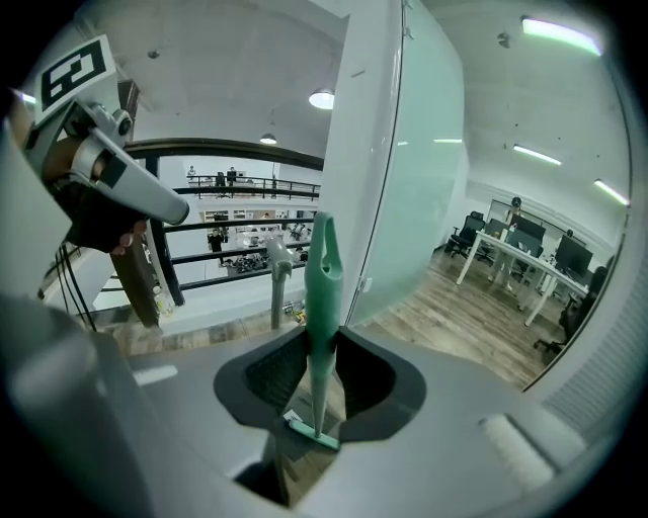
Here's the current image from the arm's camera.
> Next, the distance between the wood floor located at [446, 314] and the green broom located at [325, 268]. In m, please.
about 1.670m
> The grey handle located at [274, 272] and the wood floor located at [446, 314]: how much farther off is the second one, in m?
about 0.964m
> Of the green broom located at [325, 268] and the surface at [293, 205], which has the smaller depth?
the green broom located at [325, 268]
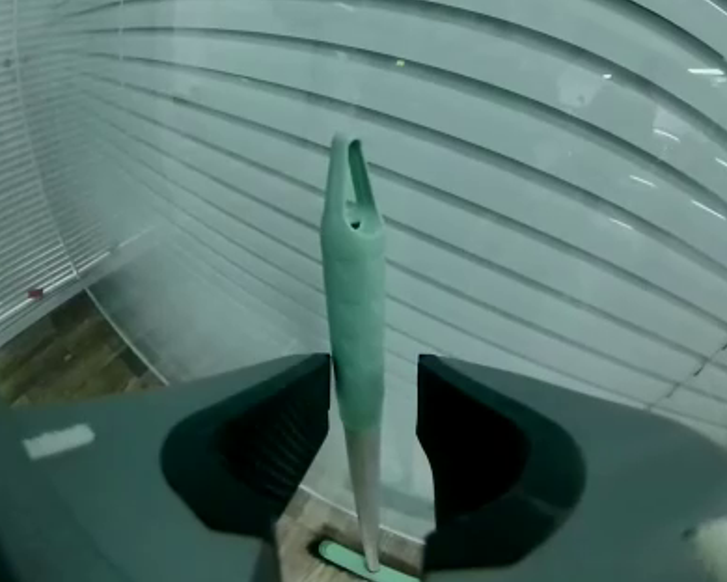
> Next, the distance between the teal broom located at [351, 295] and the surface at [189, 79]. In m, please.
about 0.165m
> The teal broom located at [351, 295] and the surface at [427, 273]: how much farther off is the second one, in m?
about 0.049m
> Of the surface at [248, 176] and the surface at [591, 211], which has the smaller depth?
the surface at [591, 211]
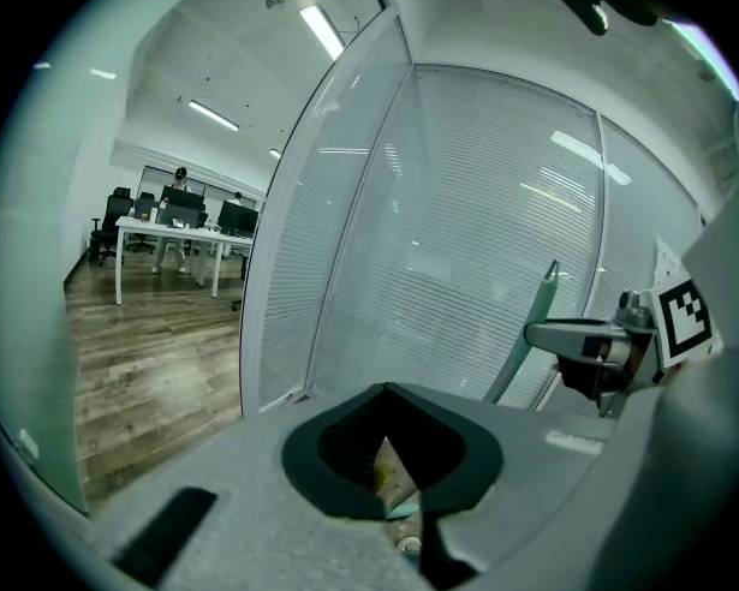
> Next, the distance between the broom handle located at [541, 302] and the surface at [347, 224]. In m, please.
about 0.958m
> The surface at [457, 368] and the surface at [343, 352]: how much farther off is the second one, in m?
about 0.220m
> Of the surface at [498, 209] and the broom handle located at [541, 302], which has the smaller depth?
the broom handle located at [541, 302]
